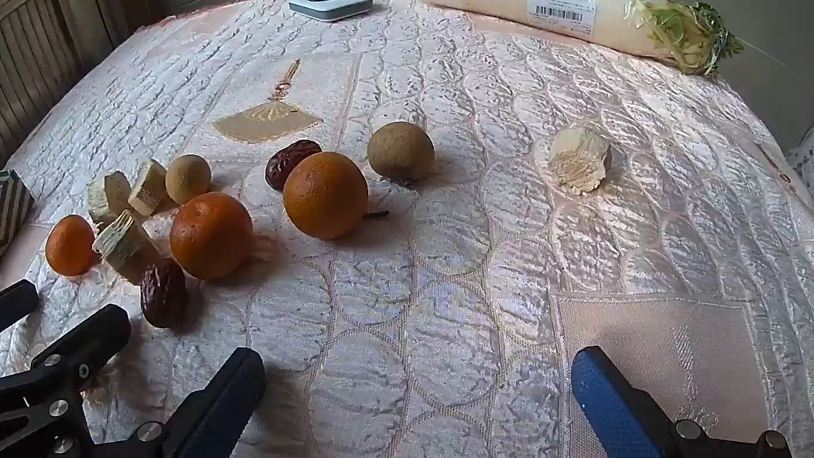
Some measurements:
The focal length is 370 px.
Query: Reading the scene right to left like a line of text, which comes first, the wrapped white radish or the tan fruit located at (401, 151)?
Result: the wrapped white radish
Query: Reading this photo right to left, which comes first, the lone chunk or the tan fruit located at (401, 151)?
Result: the lone chunk
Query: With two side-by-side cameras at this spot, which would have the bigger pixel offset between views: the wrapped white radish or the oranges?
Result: the oranges
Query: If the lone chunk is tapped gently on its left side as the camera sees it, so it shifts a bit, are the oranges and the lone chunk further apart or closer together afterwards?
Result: further apart
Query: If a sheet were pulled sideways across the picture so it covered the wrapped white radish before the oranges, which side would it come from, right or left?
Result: right
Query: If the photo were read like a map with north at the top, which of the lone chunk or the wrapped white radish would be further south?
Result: the lone chunk
